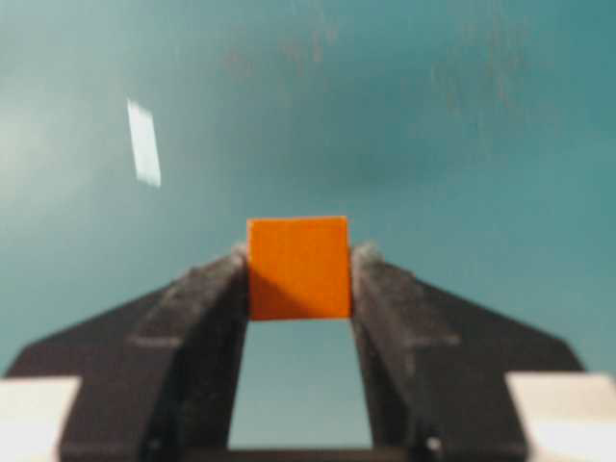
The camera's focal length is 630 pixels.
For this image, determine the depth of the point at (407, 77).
302 mm

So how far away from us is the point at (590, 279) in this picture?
290 mm

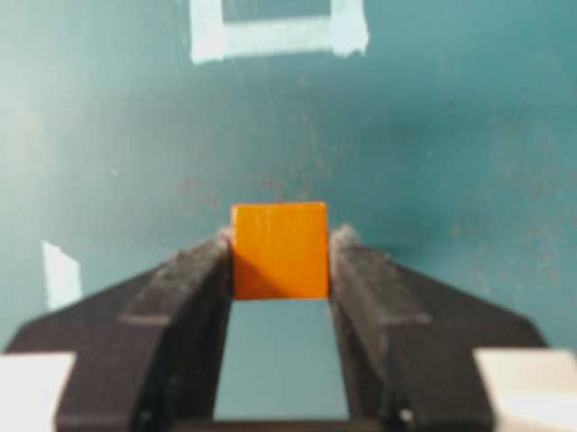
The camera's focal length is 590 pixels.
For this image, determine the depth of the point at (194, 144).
213 mm

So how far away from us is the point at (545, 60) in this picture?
208 mm

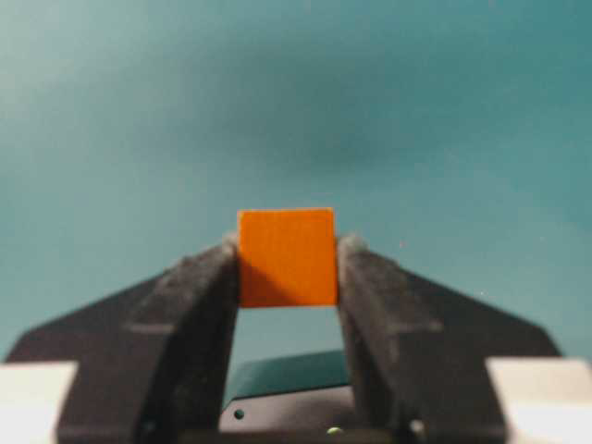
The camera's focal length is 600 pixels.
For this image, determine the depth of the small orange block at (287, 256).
146 mm

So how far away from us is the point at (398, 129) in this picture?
322 mm

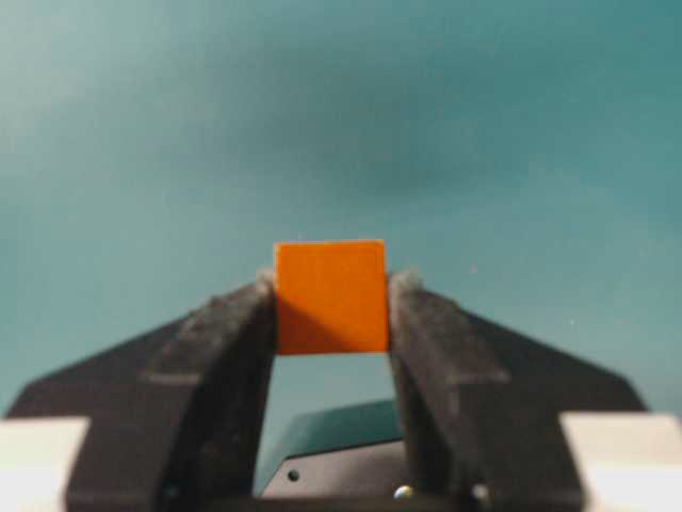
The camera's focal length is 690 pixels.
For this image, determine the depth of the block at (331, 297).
146 mm

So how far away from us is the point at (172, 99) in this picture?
331 mm

